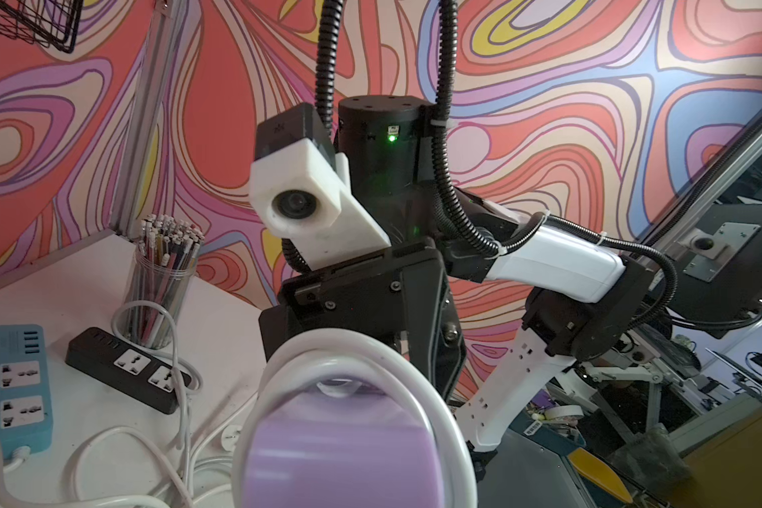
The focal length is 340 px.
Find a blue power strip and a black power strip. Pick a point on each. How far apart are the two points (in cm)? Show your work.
Blue power strip: pixel (21, 409), depth ≈ 36.3 cm
Black power strip: pixel (101, 355), depth ≈ 45.7 cm
Difference across the image ≈ 4.4 cm
Depth difference = 45.7 - 36.3 = 9.4 cm
Straight-line distance = sqrt(difference across the image^2 + depth difference^2) = sqrt(4.4^2 + 9.4^2) = 10.4 cm
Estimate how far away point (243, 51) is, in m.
0.62
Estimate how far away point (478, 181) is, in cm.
67.3
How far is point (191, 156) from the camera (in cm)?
70.3
